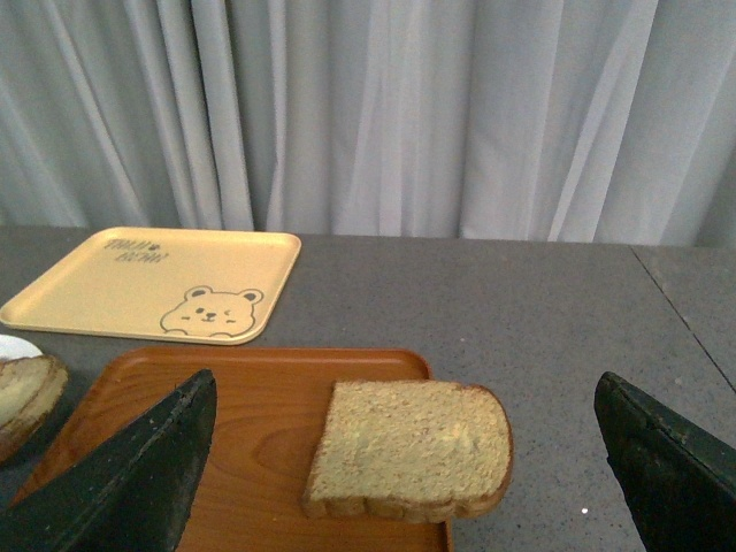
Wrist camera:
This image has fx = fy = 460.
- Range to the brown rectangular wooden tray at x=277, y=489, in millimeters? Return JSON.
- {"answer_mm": 342}
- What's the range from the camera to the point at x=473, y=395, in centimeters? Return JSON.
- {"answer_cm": 37.2}
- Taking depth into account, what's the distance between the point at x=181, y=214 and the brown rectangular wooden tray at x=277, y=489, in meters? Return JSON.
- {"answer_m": 0.474}
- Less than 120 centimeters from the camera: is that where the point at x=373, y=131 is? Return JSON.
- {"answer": true}
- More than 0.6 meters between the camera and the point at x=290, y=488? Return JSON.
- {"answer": false}
